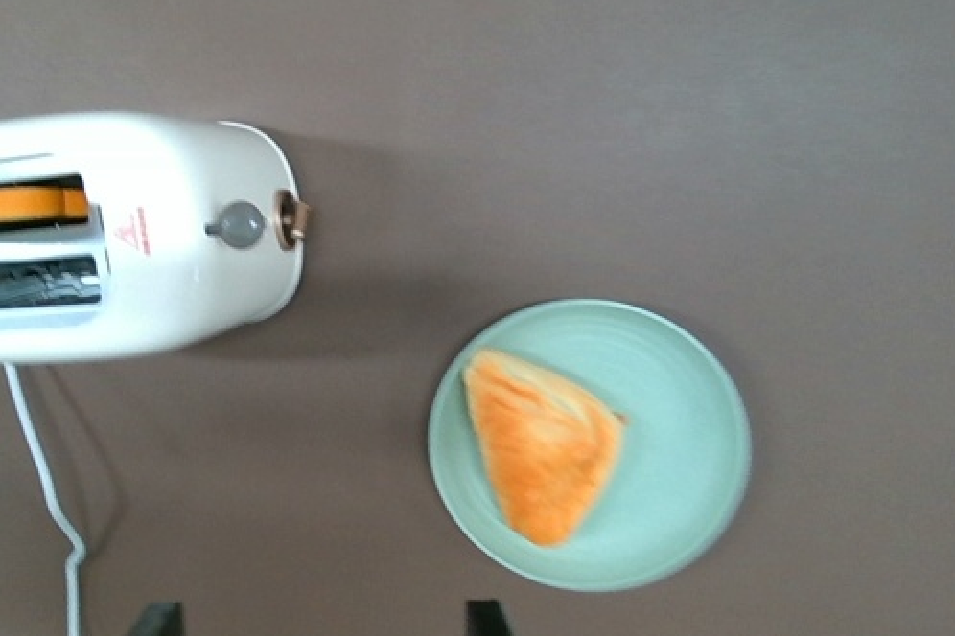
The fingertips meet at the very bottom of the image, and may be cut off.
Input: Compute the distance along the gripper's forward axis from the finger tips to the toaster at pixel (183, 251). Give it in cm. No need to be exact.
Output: 23
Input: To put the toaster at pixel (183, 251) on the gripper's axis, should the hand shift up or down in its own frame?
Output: up
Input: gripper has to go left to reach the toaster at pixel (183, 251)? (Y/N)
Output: Y.
